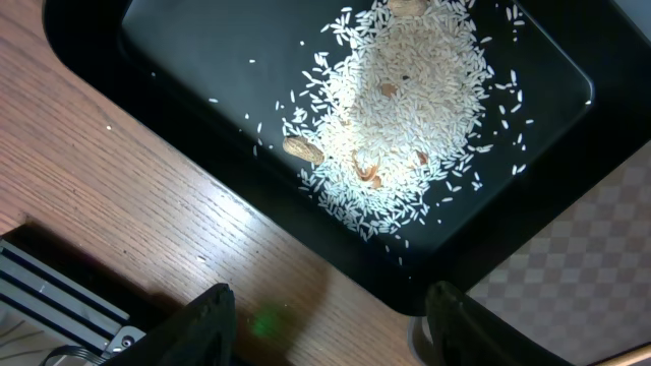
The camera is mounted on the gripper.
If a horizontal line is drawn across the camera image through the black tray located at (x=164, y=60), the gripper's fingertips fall below it.
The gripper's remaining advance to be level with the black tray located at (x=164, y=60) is 0.143 m.
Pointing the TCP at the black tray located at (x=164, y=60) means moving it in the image up.
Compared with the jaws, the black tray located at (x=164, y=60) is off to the left.
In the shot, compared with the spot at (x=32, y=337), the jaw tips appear higher.
